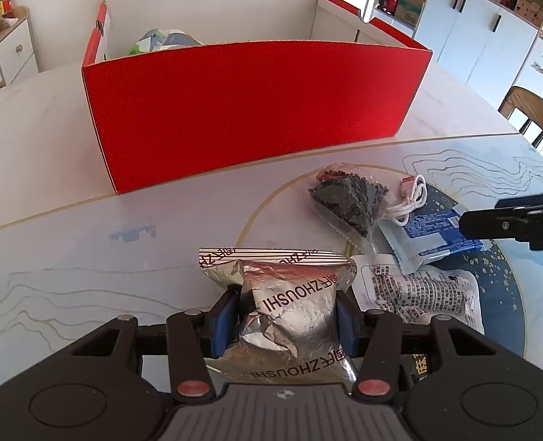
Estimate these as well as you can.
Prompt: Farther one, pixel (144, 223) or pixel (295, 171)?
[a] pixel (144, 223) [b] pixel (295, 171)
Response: b

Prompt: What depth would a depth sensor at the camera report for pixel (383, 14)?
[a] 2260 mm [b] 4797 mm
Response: a

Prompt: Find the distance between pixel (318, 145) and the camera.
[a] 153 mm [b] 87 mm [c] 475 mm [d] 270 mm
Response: d

